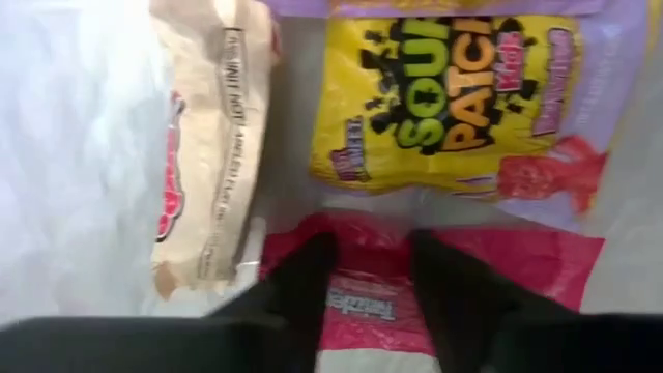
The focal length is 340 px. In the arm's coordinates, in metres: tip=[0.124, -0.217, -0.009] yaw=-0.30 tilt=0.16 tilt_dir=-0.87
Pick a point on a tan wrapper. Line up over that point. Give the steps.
Tan wrapper: pixel (214, 32)
Going straight down, the gripper lands at: (365, 248)
Gap right in the picture ≈ -0.034 m
Gap up in the picture ≈ 0.064 m
Picture right, in the arm's axes = (cos(yaw), sin(yaw)) = (cos(-0.30), sin(-0.30)) = (0.955, -0.296)
Picture up, in the arm's axes = (-sin(yaw), cos(yaw)) = (0.296, 0.955)
Move = gap right × picture right + gap up × picture up = -0.034 × (0.955, -0.296) + 0.064 × (0.296, 0.955) = (-0.014, 0.071) m
Goal = tip + move = (0.124, -0.217) + (-0.014, 0.071) = (0.110, -0.146) m
Distance to move = √((-0.014)² + 0.071²) = 0.072 m
Lined up before the move (within 0.02 m)? 0.072 ≥ 0.02, so no
